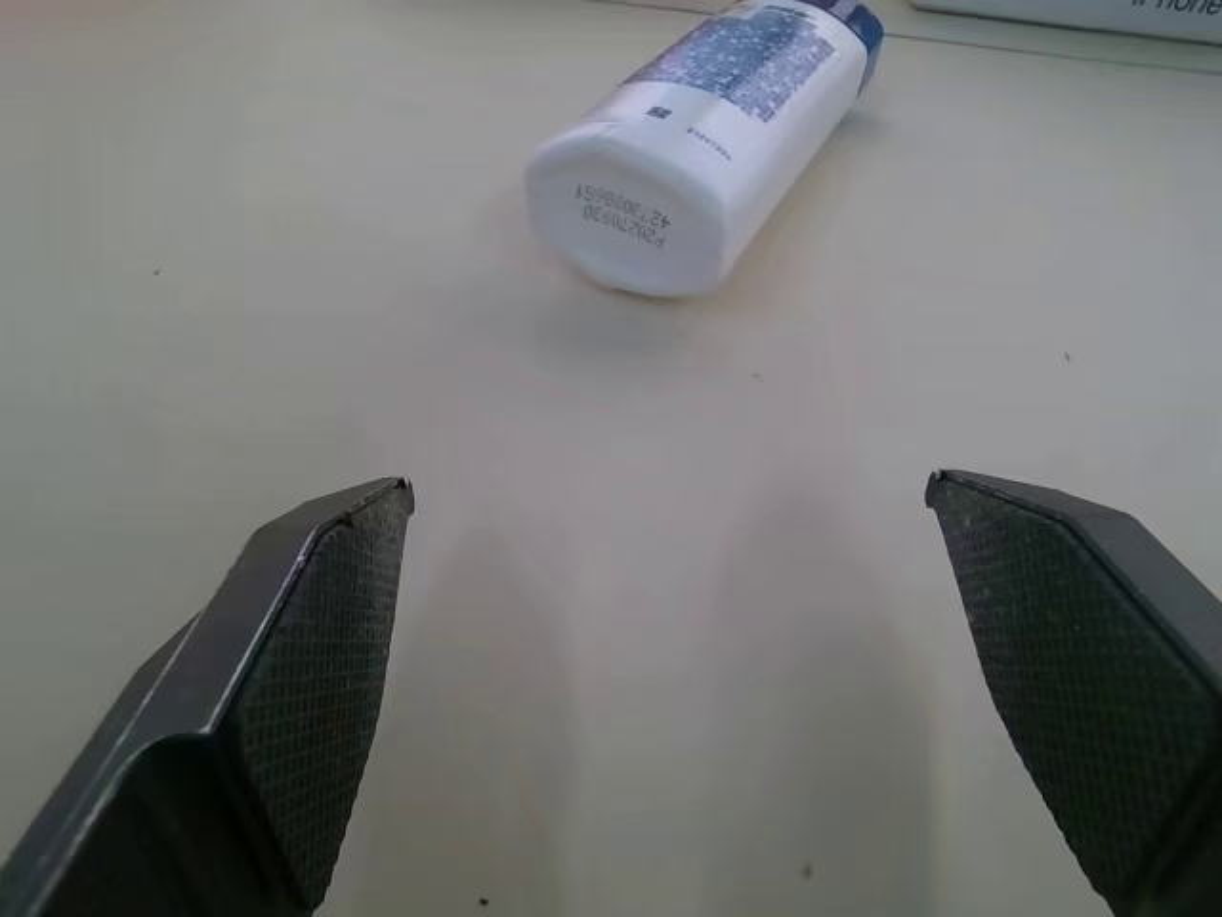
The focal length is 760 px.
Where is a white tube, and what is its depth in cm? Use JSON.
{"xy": [655, 191], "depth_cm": 14.9}
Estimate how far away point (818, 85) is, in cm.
18.4
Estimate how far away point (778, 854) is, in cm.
9.3
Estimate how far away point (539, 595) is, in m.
0.115
